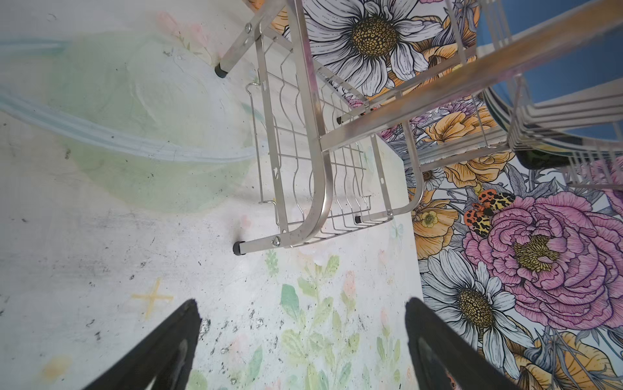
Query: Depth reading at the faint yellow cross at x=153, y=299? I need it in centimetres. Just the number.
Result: 19.7
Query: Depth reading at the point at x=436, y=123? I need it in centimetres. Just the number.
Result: 75.3
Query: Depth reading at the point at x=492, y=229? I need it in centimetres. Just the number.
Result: 71.5
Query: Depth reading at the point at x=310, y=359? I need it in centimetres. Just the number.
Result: 31.7
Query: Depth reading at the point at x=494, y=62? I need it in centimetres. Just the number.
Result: 10.7
